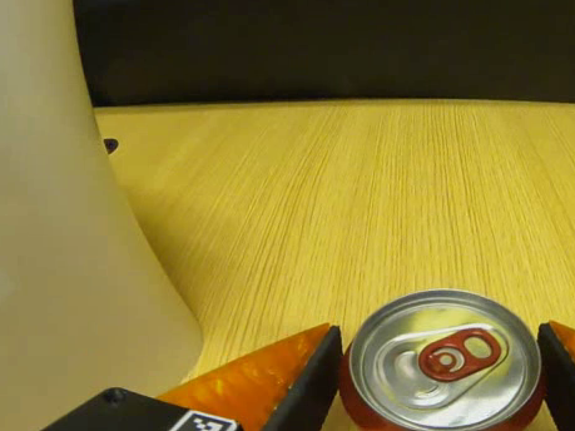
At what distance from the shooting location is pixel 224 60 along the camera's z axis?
472 mm

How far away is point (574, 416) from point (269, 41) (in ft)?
1.557

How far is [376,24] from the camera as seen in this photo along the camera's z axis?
0.389 meters

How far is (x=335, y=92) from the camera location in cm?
47.3

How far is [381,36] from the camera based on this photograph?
40.0cm

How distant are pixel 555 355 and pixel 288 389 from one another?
8.7 centimetres

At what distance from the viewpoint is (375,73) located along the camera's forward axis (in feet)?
1.444

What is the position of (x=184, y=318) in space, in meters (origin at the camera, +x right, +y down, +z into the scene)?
(-0.065, 0.068, 0.227)

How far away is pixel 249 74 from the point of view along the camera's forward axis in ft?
1.577

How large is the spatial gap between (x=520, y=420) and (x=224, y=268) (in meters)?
0.217

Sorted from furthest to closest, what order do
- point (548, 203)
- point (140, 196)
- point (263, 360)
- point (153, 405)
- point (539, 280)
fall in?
point (140, 196), point (548, 203), point (539, 280), point (263, 360), point (153, 405)

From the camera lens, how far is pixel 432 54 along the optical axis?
1.316 ft

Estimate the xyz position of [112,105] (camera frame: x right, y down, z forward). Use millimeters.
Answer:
(-306, -182, 600)

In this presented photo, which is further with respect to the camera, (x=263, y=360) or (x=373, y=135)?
(x=373, y=135)

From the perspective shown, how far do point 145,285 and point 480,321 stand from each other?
0.520 ft

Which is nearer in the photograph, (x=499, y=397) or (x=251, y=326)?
(x=499, y=397)

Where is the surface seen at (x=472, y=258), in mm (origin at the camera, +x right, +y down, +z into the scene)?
(118, 34, 239)

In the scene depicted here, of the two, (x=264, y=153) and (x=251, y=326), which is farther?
(x=264, y=153)

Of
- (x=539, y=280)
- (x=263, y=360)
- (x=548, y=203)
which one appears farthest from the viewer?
(x=548, y=203)

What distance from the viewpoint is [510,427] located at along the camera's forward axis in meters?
0.091

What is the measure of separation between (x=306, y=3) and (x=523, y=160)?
0.996 feet

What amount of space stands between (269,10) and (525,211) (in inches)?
14.24

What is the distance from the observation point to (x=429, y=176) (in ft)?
1.067
